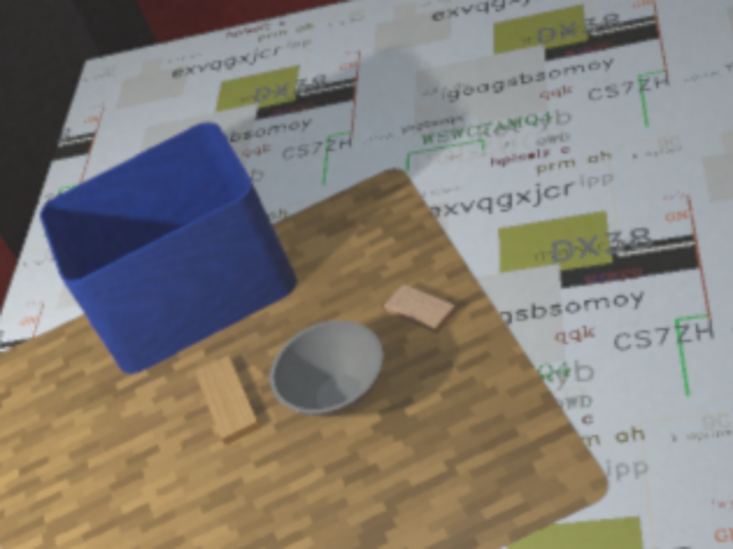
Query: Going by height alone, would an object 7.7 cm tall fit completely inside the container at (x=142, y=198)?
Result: yes
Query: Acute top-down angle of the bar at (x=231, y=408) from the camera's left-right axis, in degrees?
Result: 68°
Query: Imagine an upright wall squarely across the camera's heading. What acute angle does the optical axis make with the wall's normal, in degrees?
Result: 43°
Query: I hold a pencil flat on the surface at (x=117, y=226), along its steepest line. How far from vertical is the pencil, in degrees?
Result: 0°
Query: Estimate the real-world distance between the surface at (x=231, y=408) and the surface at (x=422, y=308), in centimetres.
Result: 17.7 cm
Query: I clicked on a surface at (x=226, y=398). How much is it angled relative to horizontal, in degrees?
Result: 0°
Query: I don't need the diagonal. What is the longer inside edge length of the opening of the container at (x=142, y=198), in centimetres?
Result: 17.3 cm
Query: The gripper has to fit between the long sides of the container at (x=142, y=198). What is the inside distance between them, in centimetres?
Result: 12.1 cm
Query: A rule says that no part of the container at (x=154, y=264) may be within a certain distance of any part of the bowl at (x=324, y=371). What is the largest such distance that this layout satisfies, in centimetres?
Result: 8.7 cm
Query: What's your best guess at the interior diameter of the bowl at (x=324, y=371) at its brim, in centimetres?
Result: 8.6 cm
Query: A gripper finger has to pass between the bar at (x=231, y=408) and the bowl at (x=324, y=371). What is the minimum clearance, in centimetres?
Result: 3.4 cm
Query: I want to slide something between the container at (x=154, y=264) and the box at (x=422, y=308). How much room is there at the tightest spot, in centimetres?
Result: 9.7 cm
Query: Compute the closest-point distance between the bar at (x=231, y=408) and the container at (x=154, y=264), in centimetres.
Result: 4.1 cm
